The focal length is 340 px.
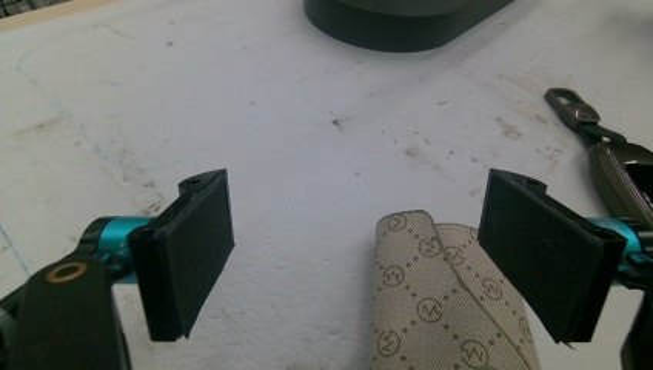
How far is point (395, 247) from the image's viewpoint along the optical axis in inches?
5.21

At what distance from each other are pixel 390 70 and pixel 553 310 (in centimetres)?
22.1

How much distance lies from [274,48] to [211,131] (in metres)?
0.104

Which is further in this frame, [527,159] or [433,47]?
[433,47]

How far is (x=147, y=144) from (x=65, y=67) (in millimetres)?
107

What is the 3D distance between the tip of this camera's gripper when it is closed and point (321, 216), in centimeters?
6.0

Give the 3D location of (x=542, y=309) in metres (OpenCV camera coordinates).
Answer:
(0.051, 0.029, 0.078)

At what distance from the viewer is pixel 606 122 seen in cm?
23.9

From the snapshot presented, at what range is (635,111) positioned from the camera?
25.1cm

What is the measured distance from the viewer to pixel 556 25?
0.338 meters

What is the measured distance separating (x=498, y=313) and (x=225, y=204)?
0.100 metres

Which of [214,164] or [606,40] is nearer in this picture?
[214,164]

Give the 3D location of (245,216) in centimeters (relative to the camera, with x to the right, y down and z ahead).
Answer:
(-4.1, 1.6, 16.8)

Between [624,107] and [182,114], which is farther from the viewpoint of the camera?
[624,107]

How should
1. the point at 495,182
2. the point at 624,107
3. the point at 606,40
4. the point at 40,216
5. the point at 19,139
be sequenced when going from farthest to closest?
1. the point at 606,40
2. the point at 624,107
3. the point at 19,139
4. the point at 40,216
5. the point at 495,182

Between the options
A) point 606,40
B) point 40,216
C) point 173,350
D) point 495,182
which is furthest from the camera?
point 606,40

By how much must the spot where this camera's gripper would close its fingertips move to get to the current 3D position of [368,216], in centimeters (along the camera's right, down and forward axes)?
(1.2, 0.9, 6.0)

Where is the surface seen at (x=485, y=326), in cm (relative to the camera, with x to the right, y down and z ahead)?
(5.2, 4.6, 11.0)

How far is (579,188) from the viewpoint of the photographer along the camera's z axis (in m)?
0.197

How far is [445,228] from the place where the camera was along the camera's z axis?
0.139 metres

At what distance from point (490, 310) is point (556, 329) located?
0.046 metres

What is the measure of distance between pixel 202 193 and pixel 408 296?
78 millimetres

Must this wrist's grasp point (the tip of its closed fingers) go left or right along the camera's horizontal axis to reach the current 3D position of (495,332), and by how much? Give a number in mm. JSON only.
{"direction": "right", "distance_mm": 46}

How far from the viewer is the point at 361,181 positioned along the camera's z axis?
0.188 metres

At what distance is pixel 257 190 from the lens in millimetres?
178

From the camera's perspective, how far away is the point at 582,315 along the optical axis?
0.069 metres

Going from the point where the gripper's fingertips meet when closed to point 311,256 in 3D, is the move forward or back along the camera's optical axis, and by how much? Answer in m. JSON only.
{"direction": "forward", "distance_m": 0.043}
